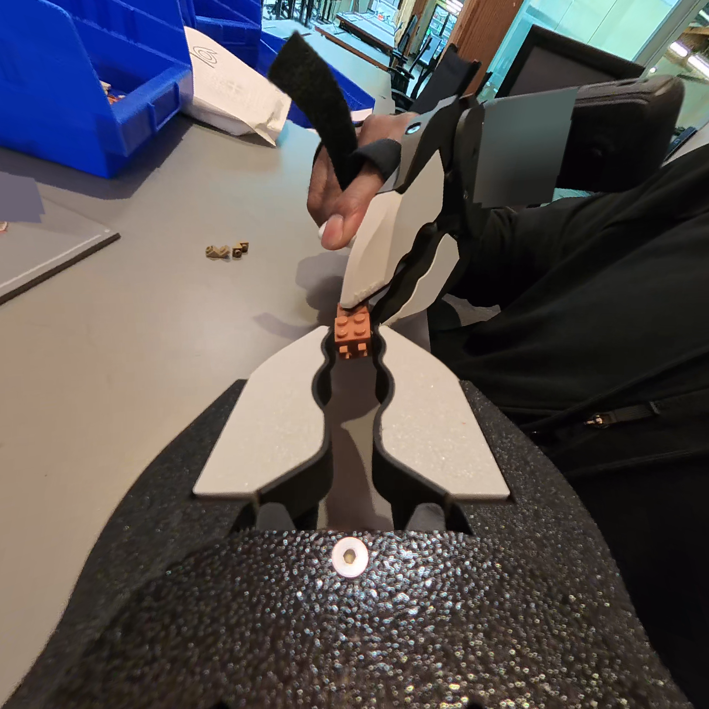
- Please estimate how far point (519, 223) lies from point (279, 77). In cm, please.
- Straight-line distance, point (519, 223) to point (279, 77): 32.7 centimetres.
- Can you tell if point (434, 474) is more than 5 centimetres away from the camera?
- yes
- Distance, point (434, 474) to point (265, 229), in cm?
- The distance separating point (434, 474) and point (265, 229) is roughly 29.2 centimetres.
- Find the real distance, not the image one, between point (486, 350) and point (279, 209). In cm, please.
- The vector from point (486, 350) to point (279, 209) has a length of 27.1 centimetres.
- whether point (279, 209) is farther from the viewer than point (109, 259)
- yes
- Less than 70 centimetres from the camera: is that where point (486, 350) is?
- yes
